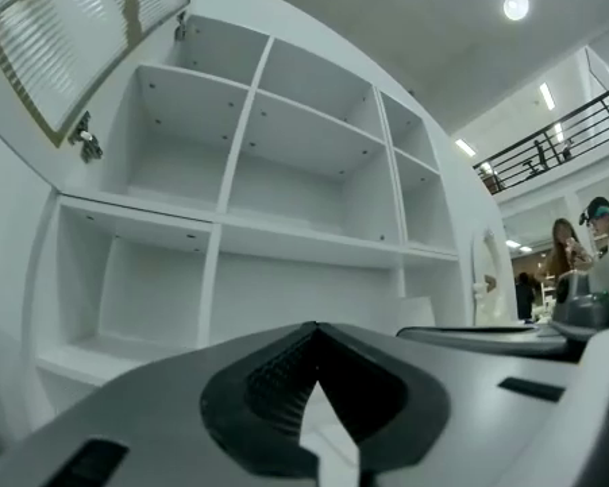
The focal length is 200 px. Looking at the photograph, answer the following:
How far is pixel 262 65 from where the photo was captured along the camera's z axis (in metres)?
0.390

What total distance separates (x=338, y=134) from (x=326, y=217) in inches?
10.67

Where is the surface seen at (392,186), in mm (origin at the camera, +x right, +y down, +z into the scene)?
(230, -146, 491)

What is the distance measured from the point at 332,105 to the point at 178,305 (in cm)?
85.6

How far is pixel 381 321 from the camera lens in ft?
2.268

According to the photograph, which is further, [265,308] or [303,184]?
[303,184]

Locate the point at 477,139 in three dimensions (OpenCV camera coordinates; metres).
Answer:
(4.418, -2.559, 3.795)

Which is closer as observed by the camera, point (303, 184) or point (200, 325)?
point (200, 325)

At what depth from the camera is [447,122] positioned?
3.528 metres

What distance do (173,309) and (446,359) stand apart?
535mm

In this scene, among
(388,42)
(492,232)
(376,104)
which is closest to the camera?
(376,104)

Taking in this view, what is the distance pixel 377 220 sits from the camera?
53.4 centimetres

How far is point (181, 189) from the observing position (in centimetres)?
49.5

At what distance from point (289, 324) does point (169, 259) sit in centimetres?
35.5

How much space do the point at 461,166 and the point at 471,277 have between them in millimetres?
1028

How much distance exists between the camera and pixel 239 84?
36.3 cm

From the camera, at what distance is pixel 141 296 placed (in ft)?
1.347

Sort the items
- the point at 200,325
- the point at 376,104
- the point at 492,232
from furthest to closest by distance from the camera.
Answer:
the point at 492,232, the point at 376,104, the point at 200,325

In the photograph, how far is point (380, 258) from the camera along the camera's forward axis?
20.66 inches

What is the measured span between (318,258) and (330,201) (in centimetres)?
23.6

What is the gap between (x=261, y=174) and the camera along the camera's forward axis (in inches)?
23.75

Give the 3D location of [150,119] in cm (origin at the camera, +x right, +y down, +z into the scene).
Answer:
(-43.4, -33.1, 43.0)

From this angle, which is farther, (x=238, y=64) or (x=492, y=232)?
(x=492, y=232)
